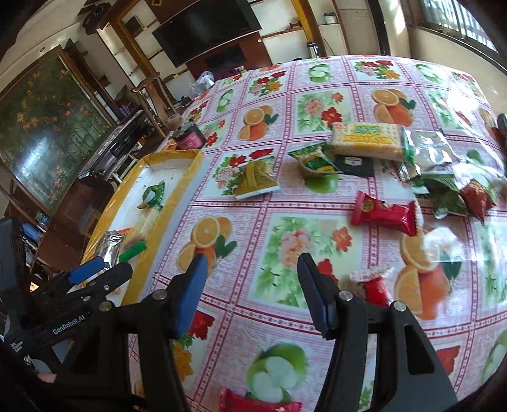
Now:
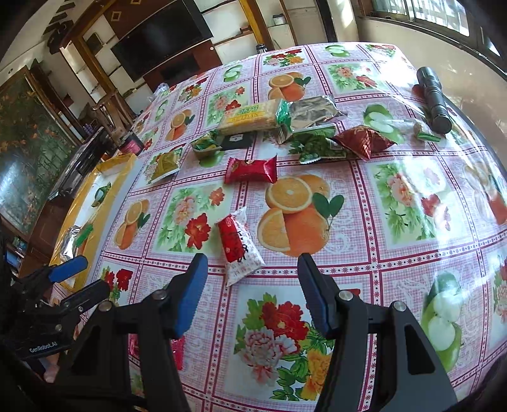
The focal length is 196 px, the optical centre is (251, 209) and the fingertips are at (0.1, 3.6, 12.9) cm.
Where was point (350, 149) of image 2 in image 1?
[472, 209]
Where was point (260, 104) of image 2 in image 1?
[380, 126]
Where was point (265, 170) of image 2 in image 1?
[405, 219]
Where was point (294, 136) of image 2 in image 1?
[421, 177]
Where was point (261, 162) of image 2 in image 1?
[401, 208]
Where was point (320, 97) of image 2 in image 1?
[433, 132]
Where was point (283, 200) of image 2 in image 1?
[417, 256]
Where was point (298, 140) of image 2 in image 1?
[424, 183]
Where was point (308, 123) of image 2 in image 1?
[431, 164]
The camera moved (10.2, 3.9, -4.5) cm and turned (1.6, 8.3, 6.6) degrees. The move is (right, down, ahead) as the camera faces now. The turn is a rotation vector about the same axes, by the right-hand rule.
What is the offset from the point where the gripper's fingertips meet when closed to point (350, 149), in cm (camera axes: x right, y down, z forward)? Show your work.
Match in image 1: (472, 209)
Lens distortion: too large to triangulate
Depth ≈ 16.8 cm
Right of the camera ≈ 9.8 cm
Down from the camera ≈ -5.9 cm
From the fingertips = (right, down, depth) − fingertips = (9.8, -5.9, 16.8) − (0.1, 3.6, 12.9) = (9.7, -9.5, 3.9) cm
Would the fingertips close on that exact spot? no
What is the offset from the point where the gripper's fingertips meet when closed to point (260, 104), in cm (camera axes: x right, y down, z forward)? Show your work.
Match in image 1: (380, 126)
Lens distortion: too large to triangulate
Depth ≈ 24.9 cm
Right of the camera ≈ 1.3 cm
Down from the camera ≈ -14.9 cm
From the fingertips = (right, down, depth) − fingertips = (1.3, -14.9, 24.9) − (0.1, 3.6, 12.9) = (1.2, -18.5, 12.0) cm
Would the fingertips close on that exact spot? no
